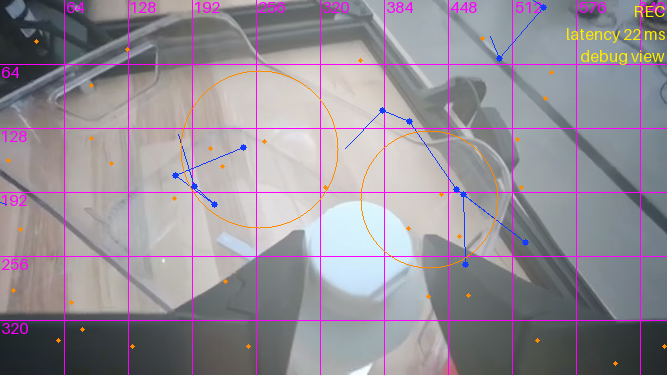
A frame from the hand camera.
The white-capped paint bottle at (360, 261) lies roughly 0.9 inches from the fingertips.
